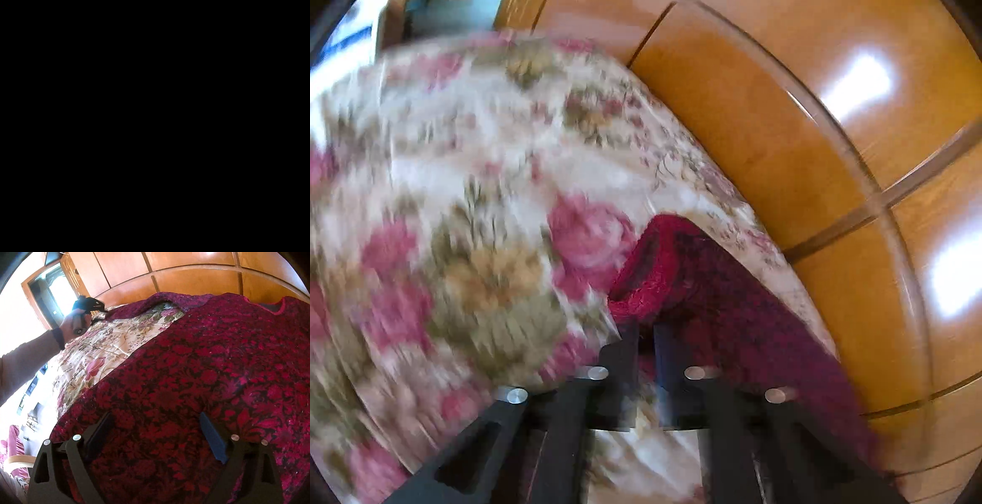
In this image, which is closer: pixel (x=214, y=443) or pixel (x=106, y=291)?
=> pixel (x=214, y=443)
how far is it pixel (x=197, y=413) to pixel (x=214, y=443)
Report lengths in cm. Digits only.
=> 3.7
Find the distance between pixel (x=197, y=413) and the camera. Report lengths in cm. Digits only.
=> 10.6
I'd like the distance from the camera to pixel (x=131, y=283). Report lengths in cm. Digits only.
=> 48.3
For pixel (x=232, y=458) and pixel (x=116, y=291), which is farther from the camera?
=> pixel (x=116, y=291)
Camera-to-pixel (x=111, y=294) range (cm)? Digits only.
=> 62.1
